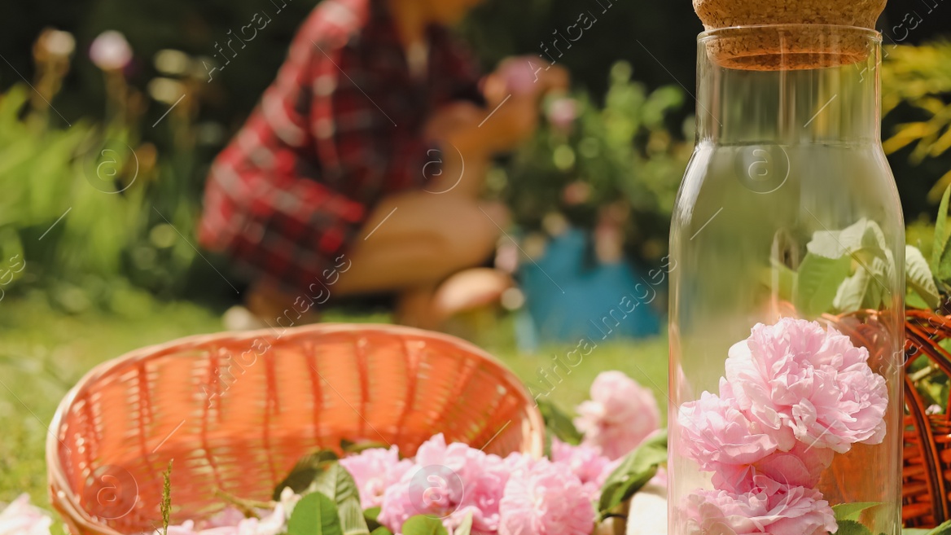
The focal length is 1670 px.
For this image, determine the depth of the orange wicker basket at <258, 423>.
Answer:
36.4 inches
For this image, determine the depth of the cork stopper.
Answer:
24.7 inches
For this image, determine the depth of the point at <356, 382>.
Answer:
37.0 inches
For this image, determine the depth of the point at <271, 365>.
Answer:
36.7 inches
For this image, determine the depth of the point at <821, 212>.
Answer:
25.9 inches
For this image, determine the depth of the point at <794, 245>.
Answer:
26.5 inches
